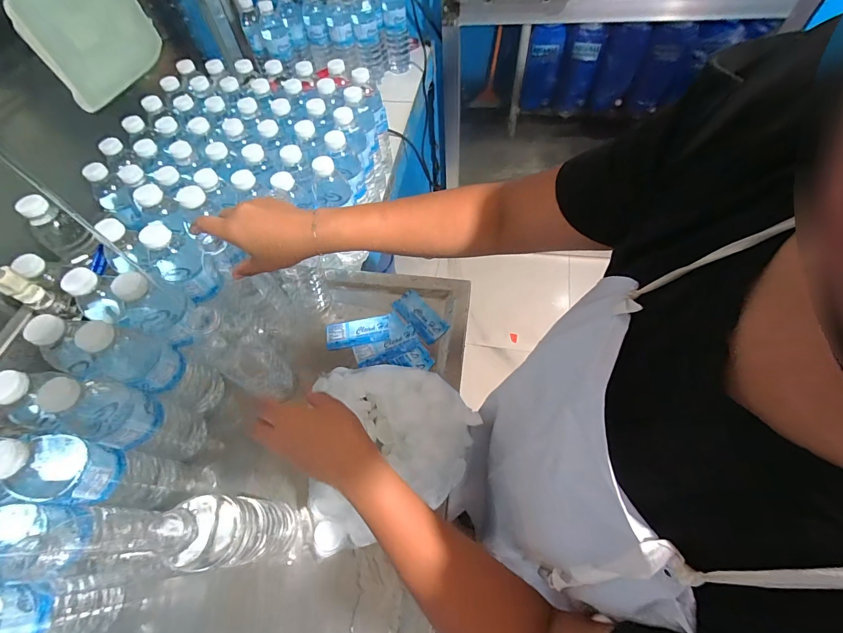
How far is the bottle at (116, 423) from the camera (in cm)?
42.2
